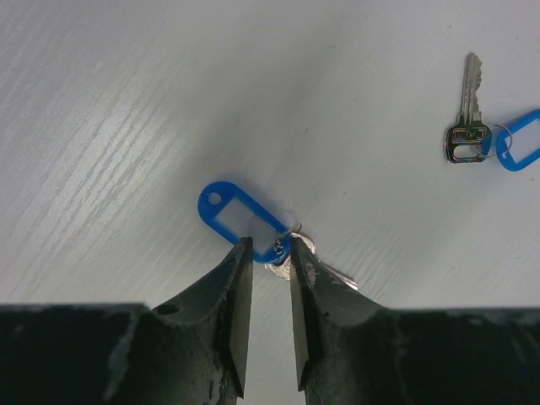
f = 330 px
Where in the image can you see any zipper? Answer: I don't see the zipper anywhere in the frame.
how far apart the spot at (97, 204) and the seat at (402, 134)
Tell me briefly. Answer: I'd need a view that shows the seat, and this one doesn't.
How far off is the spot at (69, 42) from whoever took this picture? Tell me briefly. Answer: 121 millimetres from the camera.
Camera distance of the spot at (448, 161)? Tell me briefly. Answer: Around 170 millimetres.
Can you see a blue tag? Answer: Yes
